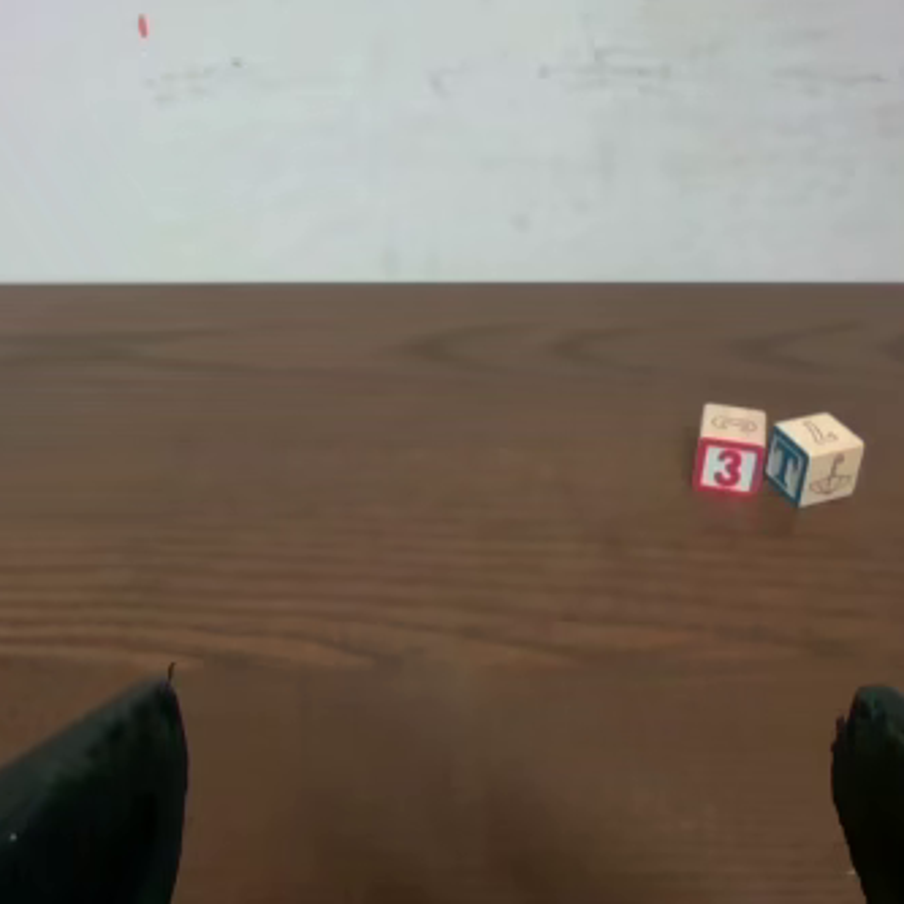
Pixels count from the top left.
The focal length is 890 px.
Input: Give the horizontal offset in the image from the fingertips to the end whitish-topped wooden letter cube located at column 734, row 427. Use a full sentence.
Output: Relative to the jaws, the side-to-side position of the end whitish-topped wooden letter cube located at column 734, row 427 is 10.0 cm to the right.
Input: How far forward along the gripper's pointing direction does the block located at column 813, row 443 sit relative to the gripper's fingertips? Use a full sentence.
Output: The gripper's remaining advance to be level with the block located at column 813, row 443 is 27.7 cm.
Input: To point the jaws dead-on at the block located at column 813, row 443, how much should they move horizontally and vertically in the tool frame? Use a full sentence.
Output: In the tool frame, pointing the fingers straight at the block located at column 813, row 443 calls for a shift of 13.2 cm to the right and 11.1 cm down.
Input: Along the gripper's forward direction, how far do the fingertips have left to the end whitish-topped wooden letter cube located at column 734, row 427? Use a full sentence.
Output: Looking down the gripper's axis, the fingertips are behind the end whitish-topped wooden letter cube located at column 734, row 427 by 29.0 cm.
